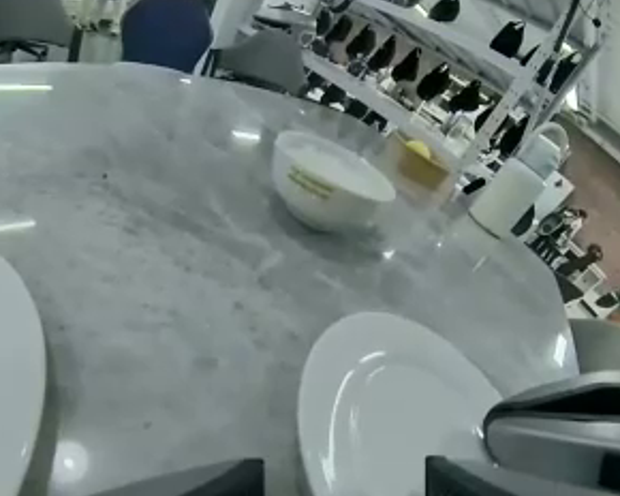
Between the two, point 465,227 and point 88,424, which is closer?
point 88,424

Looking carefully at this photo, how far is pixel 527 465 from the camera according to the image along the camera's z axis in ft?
0.360

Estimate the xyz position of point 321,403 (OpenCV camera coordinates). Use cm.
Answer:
(0.4, 6.6, 12.7)

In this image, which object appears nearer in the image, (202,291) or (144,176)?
(202,291)

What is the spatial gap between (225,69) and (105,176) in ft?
5.614

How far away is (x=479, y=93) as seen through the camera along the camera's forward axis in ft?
5.402

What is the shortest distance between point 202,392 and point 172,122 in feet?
0.930

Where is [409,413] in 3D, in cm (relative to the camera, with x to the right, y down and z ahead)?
(4.3, 7.2, 12.3)

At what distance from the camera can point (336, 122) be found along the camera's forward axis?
0.642 m

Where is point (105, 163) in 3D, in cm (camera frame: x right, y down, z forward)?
(-14.3, -6.3, 21.2)

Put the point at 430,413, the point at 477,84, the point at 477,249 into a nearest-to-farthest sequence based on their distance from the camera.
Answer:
the point at 430,413 < the point at 477,249 < the point at 477,84

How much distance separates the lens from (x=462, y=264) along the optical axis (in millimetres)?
345

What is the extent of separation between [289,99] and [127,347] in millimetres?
626

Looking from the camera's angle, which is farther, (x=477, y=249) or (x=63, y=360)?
(x=477, y=249)

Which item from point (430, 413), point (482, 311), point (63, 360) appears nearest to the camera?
point (63, 360)

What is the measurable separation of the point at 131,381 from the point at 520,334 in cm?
32.7

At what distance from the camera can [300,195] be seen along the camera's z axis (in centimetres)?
22.2

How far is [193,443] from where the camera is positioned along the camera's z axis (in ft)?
0.322

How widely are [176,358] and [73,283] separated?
0.198 feet

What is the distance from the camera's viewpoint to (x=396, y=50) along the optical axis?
1.985m

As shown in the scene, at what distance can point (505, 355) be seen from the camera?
0.231m

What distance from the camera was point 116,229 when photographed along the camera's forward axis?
0.167 meters

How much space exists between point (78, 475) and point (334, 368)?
4.09 inches
